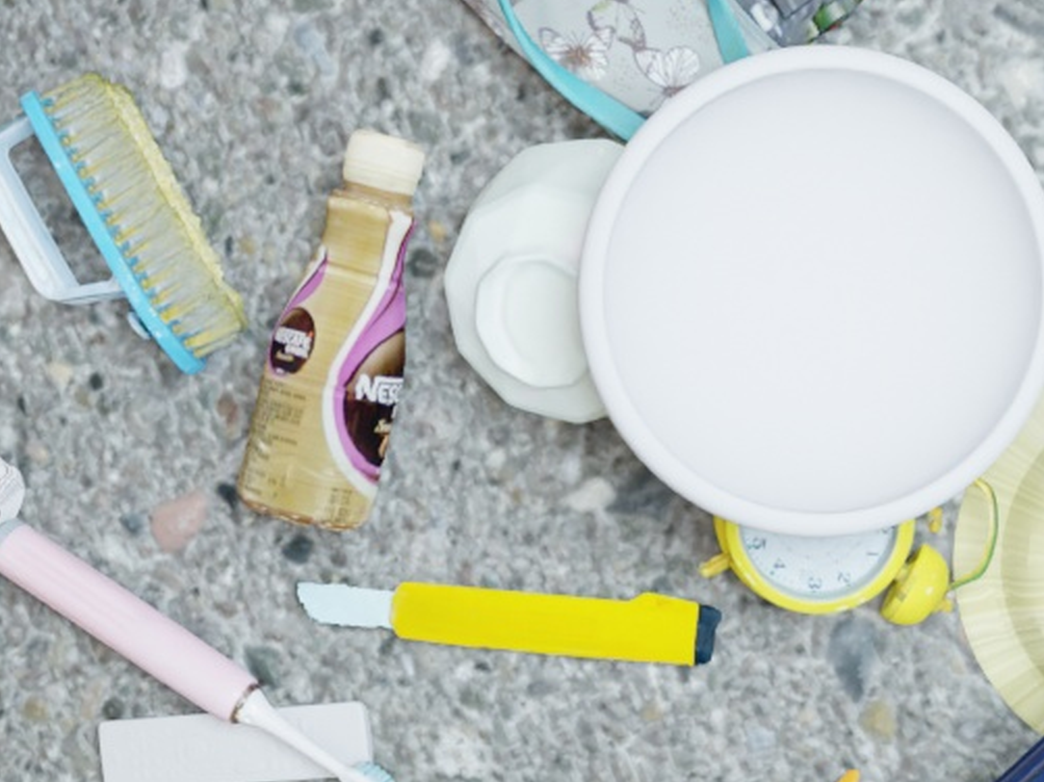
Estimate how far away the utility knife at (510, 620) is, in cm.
83.6
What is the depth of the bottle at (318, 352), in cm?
81.7
